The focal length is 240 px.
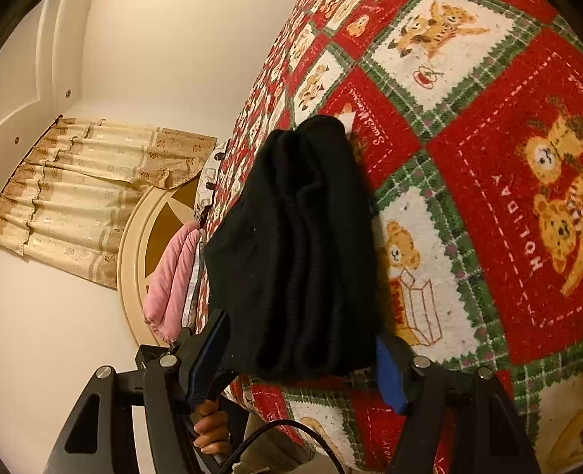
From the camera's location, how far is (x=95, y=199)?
4.177ft

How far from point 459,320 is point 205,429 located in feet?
0.965

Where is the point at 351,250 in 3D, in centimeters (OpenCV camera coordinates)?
(2.6, 0.6, 10.4)

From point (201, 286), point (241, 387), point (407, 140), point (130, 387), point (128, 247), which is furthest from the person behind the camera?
point (128, 247)

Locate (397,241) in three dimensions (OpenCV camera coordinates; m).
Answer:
(0.046, 0.002, 0.097)

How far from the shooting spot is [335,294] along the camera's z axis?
101 mm

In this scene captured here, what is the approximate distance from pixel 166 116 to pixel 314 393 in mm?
2618

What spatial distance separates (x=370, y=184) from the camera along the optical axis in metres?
0.114

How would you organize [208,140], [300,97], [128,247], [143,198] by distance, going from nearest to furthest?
[300,97] < [128,247] < [143,198] < [208,140]

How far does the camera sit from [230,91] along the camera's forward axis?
1985 millimetres

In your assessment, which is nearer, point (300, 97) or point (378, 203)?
point (378, 203)

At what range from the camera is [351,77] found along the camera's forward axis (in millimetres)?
136

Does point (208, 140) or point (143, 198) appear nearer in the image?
point (143, 198)

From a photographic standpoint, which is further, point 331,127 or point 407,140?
point 331,127

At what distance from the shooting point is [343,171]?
0.375 ft

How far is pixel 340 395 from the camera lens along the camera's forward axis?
0.385 ft

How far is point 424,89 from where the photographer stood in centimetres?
8.1

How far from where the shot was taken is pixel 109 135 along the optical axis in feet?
4.950

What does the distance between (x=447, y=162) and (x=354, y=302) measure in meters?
0.070

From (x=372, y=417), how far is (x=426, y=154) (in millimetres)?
130

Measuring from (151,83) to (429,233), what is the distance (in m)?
2.756

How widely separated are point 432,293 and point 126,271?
1510 mm

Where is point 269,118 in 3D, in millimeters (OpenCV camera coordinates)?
(-39, -208, 383)
